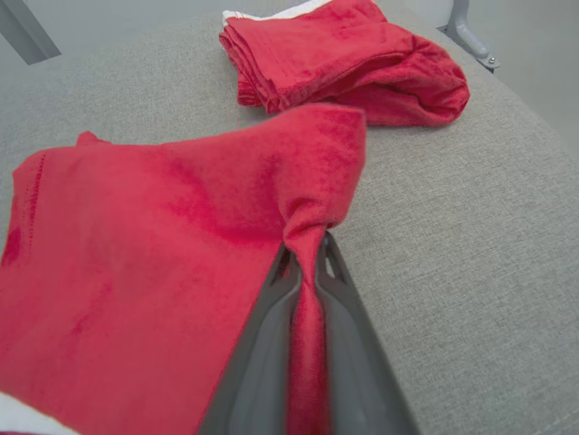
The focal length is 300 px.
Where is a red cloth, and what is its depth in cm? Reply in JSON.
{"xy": [332, 55], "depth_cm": 18.6}
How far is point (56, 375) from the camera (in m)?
0.129
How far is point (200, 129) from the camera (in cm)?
22.7
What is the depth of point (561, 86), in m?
0.819
